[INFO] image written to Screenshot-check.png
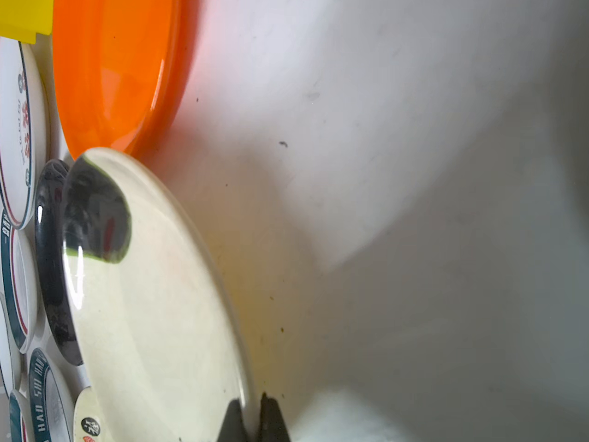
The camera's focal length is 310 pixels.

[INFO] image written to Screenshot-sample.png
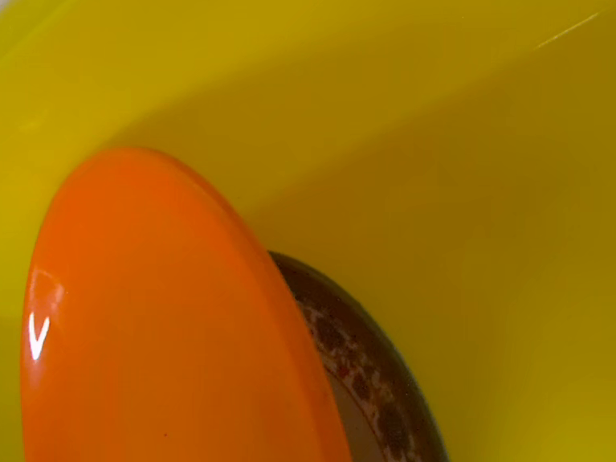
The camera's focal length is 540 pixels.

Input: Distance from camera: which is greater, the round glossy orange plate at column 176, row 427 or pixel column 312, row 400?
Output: round glossy orange plate at column 176, row 427
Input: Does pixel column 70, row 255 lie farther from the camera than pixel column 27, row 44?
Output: Yes
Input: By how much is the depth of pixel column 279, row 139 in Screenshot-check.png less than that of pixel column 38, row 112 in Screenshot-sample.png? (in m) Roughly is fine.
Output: 0.02
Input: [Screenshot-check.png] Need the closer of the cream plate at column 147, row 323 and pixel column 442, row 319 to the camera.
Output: pixel column 442, row 319
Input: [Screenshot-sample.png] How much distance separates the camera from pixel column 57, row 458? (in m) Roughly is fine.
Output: 0.17
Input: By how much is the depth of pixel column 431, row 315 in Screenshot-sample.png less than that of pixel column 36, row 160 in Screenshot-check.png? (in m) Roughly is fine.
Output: 0.09
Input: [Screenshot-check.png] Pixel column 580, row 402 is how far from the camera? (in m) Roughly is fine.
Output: 0.07
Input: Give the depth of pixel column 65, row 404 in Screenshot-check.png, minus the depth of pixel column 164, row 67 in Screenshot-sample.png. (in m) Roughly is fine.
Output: 0.13
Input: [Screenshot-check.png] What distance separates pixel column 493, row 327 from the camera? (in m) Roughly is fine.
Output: 0.08
